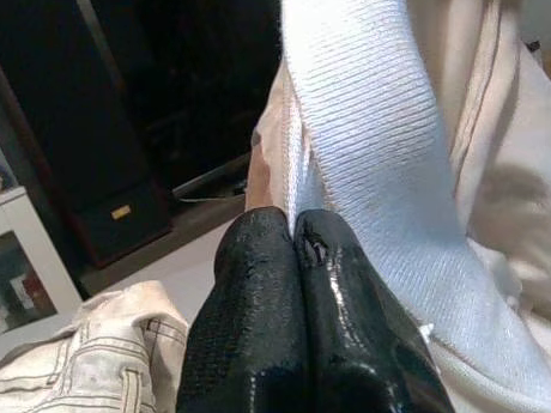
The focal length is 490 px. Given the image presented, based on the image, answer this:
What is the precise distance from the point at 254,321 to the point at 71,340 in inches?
13.94

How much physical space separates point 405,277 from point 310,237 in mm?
36

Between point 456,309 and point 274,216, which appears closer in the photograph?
point 274,216

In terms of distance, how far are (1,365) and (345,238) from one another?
39.4cm

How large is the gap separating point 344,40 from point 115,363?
28.3 cm

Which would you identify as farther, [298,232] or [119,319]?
[119,319]

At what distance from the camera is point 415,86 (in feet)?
0.331

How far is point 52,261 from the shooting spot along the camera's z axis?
3.864ft

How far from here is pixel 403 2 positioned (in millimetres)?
103

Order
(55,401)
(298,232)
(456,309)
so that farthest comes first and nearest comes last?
1. (55,401)
2. (456,309)
3. (298,232)

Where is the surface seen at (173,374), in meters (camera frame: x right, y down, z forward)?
(-0.079, 0.129, 0.367)

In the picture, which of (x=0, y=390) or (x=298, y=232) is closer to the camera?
(x=298, y=232)

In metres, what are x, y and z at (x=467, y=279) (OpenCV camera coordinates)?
(0.045, 0.017, 0.116)

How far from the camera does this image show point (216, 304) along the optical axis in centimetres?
6.9

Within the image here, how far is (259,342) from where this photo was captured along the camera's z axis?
0.060 meters

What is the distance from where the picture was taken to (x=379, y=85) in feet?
0.330

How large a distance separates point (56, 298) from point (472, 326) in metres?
1.244

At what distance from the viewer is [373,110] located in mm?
100

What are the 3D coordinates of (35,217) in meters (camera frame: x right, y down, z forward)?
(-0.594, 0.027, 1.153)

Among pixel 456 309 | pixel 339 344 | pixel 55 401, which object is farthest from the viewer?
pixel 55 401

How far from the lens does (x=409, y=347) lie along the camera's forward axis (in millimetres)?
65

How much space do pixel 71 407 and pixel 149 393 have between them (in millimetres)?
51

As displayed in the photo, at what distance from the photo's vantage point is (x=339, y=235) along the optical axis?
0.080 meters
